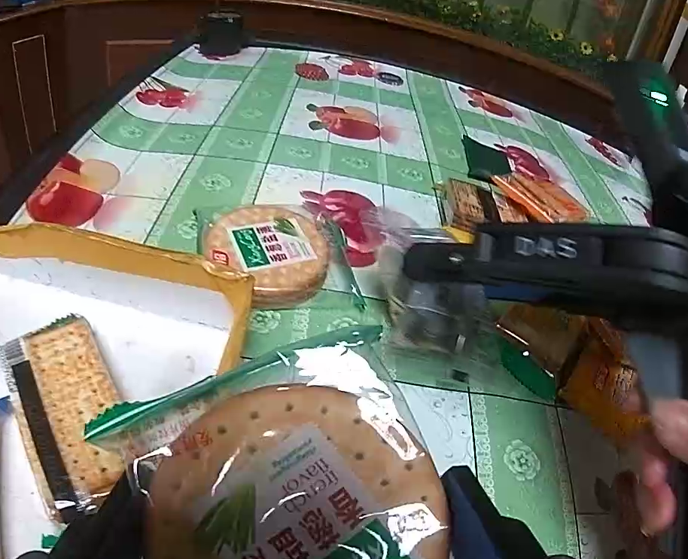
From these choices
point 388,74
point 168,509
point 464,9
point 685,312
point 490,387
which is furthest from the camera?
point 464,9

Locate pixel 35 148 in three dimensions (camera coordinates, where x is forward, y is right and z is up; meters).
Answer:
(1.207, -0.960, 0.466)

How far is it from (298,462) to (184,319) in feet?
0.477

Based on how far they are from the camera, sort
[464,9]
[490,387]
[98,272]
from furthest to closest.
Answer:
[464,9] > [490,387] > [98,272]

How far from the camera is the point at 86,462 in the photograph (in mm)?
142

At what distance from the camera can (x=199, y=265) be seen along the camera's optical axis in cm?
20.2

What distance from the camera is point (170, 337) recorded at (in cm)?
21.6

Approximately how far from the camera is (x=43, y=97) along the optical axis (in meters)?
1.132

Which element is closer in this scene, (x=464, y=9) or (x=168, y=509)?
(x=168, y=509)

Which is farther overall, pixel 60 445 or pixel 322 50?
pixel 322 50

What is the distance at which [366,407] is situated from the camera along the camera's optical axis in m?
0.110

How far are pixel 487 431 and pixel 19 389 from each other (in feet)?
0.727

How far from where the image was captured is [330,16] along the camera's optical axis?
1.115 m

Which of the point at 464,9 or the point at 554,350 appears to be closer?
the point at 554,350

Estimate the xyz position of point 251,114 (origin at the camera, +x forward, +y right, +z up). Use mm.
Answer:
(427, -86, 164)

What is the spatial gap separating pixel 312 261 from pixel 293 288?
22 mm

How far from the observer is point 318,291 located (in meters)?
0.263

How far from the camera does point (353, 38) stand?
116.3cm

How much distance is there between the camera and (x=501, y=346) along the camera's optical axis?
0.256 metres

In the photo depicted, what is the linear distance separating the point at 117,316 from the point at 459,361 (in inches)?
7.31

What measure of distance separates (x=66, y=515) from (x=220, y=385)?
0.087 meters

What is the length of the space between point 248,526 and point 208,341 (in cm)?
14.2

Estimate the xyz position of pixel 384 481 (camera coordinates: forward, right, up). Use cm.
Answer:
(9.9, 1.0, -4.6)
